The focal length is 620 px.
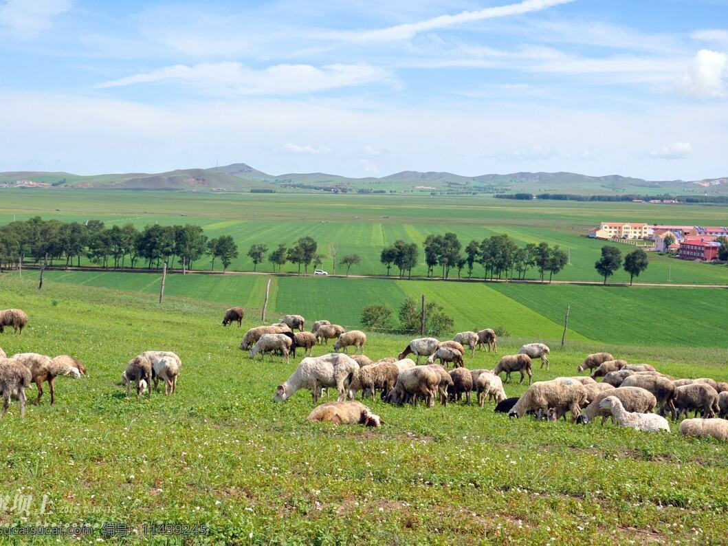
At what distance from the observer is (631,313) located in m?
80.6

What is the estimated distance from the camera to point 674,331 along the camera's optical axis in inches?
2798

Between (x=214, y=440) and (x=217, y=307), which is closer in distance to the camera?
(x=214, y=440)

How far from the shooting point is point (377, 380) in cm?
2177

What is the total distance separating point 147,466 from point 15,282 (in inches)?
1782

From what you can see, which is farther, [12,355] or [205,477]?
[12,355]

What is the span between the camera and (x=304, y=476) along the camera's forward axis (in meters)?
12.1

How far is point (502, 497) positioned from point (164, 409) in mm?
10229

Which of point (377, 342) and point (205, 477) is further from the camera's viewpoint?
point (377, 342)

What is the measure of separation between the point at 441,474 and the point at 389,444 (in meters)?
2.14

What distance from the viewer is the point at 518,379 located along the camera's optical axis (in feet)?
99.3

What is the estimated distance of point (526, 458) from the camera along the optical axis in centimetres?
1413

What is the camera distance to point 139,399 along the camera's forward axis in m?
18.9

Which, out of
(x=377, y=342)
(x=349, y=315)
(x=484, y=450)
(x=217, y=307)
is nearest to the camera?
(x=484, y=450)

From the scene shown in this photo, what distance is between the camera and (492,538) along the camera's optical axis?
32.7ft

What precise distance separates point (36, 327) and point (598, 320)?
6444 centimetres

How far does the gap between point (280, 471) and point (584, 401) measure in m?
11.7

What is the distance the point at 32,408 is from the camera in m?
16.7

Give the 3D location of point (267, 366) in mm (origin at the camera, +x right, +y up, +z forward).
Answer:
(-4207, -4076, 26969)

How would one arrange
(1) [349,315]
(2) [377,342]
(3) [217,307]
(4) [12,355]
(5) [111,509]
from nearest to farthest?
1. (5) [111,509]
2. (4) [12,355]
3. (2) [377,342]
4. (3) [217,307]
5. (1) [349,315]

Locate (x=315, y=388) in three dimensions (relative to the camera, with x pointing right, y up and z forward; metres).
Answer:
(-1.59, -3.83, 20.57)

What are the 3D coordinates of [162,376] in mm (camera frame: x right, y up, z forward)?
(-6629, -3409, 20367)

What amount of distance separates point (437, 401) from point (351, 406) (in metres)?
5.37
